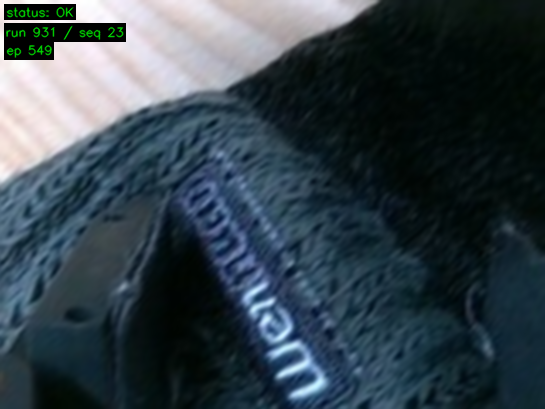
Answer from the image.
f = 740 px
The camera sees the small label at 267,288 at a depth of 3.8 in.
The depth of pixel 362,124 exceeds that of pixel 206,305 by 1.1 in.
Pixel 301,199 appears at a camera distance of 4.1 in.
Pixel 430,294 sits 3.9 in from the camera.
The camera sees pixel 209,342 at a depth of 3.8 in.
